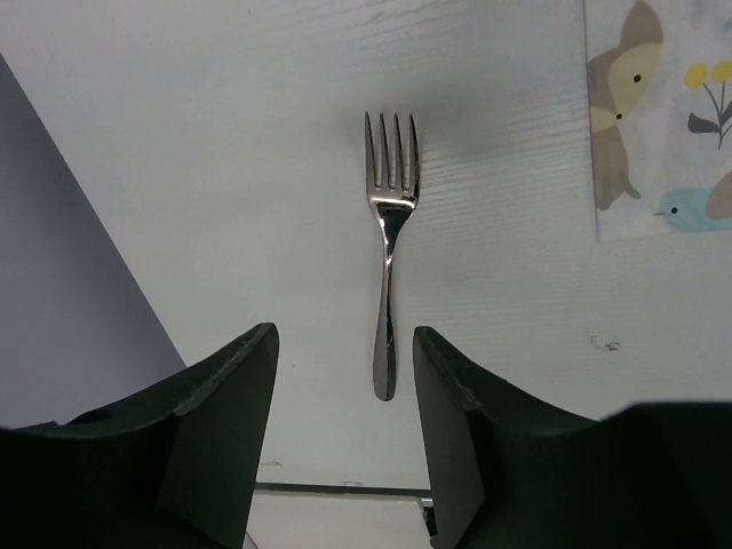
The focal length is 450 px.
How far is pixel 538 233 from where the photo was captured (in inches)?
8.56

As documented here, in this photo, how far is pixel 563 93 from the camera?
0.18m

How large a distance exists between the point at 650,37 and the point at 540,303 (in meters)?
0.13

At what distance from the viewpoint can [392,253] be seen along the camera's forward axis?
241mm

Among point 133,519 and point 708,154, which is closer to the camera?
point 133,519

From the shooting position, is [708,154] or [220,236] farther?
[220,236]

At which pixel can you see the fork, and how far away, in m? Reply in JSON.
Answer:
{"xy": [389, 257], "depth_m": 0.241}

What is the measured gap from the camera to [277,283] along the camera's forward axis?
270mm

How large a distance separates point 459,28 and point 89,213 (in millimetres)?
236

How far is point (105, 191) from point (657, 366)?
329 mm

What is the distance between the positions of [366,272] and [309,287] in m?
0.04

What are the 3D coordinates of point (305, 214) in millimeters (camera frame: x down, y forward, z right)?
(-36, 240, -30)

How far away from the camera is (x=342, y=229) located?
9.46 inches

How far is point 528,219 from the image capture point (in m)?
0.21

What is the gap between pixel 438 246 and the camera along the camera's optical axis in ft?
0.76

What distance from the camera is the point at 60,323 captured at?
0.935ft

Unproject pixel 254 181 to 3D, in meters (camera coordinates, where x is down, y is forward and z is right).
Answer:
(-0.053, 0.236, -0.057)

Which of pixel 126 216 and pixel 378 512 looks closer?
pixel 126 216
